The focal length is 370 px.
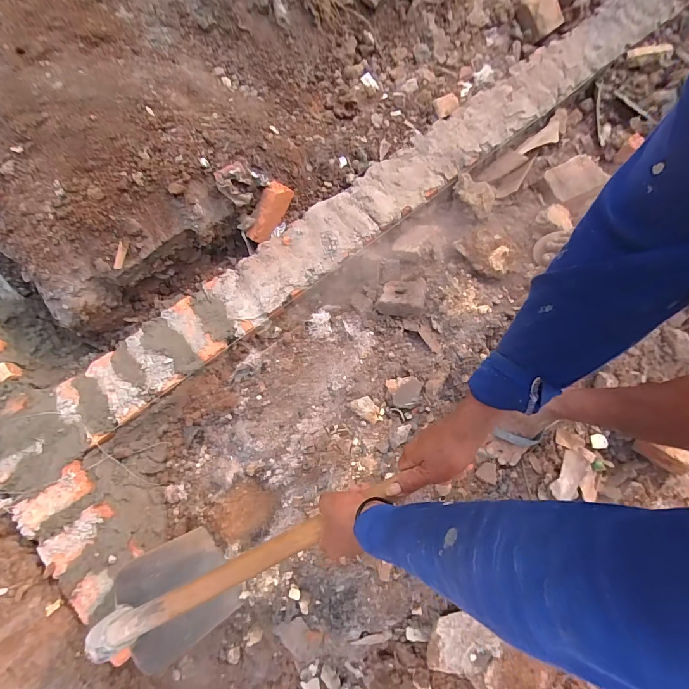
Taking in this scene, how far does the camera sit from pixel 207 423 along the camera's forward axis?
0.893 m

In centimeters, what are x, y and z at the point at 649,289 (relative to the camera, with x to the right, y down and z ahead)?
(24.0, -4.3, 28.9)

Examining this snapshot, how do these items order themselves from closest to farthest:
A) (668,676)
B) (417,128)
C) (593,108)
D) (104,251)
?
(668,676)
(104,251)
(417,128)
(593,108)

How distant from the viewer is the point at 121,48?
907 millimetres

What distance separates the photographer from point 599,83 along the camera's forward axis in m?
1.191

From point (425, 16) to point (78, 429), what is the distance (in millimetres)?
1483

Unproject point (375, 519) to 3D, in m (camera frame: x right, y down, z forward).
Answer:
(0.034, 0.190, 0.398)

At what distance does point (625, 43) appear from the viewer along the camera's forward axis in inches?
46.74

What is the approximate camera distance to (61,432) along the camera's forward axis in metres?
0.841

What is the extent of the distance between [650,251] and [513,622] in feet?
0.912

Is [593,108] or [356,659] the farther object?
[593,108]

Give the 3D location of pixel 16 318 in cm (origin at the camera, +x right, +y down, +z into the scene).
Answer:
(-87.8, -7.0, 98.2)

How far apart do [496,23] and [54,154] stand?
1330mm

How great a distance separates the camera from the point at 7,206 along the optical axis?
835 mm

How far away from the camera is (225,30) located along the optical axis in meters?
0.967

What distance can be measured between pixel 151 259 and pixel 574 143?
1.279m

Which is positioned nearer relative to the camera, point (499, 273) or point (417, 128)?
point (499, 273)

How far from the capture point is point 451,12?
1136mm

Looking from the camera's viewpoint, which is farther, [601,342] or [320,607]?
[320,607]

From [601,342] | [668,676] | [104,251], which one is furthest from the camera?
[104,251]

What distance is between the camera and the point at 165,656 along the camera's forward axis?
0.631m

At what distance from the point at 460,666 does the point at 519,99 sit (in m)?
1.423

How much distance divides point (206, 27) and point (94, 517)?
48.26 inches
